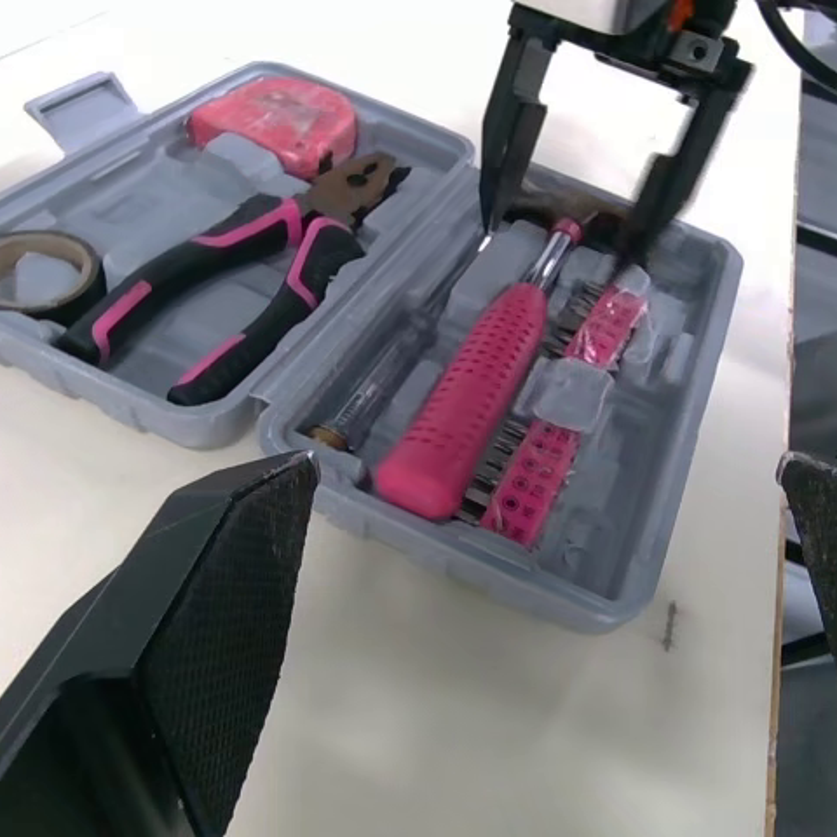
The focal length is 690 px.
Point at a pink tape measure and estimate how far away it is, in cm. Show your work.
Position in the image: (278, 114)
Endpoints: (212, 100), (355, 146)
Span in pixels = sqrt((355 - 212)^2 + (146 - 100)^2) = 150 px
True span ≈ 6.4 cm
Depth = focal length * true span / span in pixels = 690 * 6.4 / 150 = 29.4 cm
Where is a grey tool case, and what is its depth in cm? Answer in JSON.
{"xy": [450, 553], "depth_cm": 17.9}
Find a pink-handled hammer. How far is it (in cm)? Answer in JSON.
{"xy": [468, 374], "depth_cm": 22.4}
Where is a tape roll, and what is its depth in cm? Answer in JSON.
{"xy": [25, 272], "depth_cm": 22.3}
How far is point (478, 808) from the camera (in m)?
0.158
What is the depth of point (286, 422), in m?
0.196
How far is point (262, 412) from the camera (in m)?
0.207
